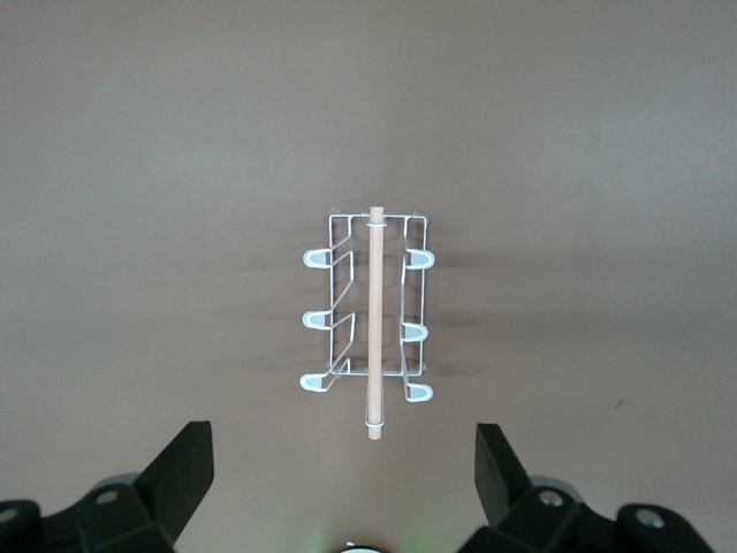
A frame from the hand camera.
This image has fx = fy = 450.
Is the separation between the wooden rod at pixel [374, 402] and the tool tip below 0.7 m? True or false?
true
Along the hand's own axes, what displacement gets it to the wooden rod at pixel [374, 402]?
0.013 m right; 0.094 m down; 0.305 m forward
